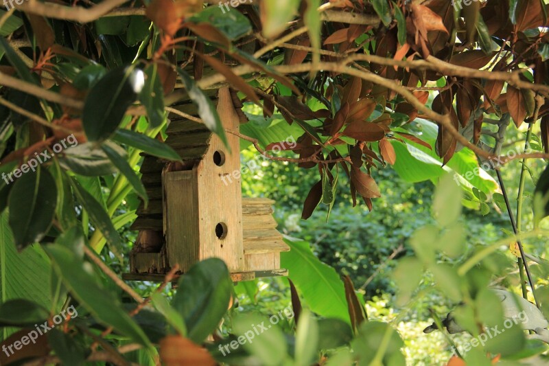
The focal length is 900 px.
> 0.71m — is the spot at 50,175 closer than that to the camera?
Options: Yes | No
No
> 3m — is the brown leaf at pixel 231,77 closer than that to the camera?
Options: Yes | No
Yes
> 0.9m — is the hanging leaf at pixel 203,297 closer than that to the camera?
Options: No | Yes
No
> 0.8m — is the broad green leaf at pixel 93,293 closer than that to the camera?
Options: No | Yes
No
